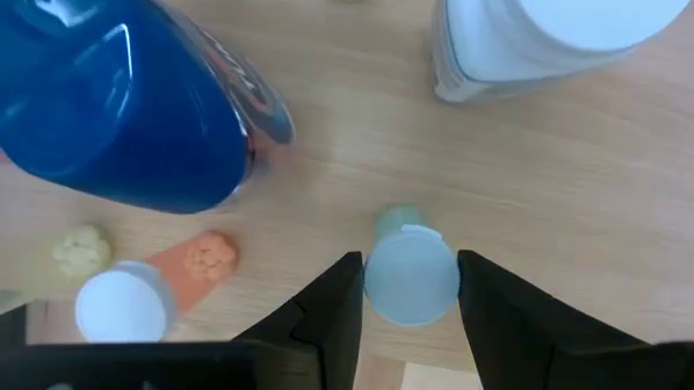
Suppose the white bottle at [546, 37] is to be moved into the big blue bottle at [122, 107]'s column of the photo. Is the needed shift toward the left?
=> Yes.
To touch the white bottle at [546, 37] and then the orange vial at [145, 295], should the gripper travel to the right or left?
=> Left.
Would the big blue bottle at [122, 107] need a longer hook than the orange vial at [145, 295] to pull it in to the camera?
=> No.
After exchanging the positions of the big blue bottle at [122, 107] and the orange vial at [145, 295], would the camera see the orange vial at [145, 295] as the nearer of the two?
=> Yes.
Starting a slow downward pan at the top of the picture, which would a viewer see before the other: the orange vial at [145, 295] or the big blue bottle at [122, 107]?
=> The big blue bottle.
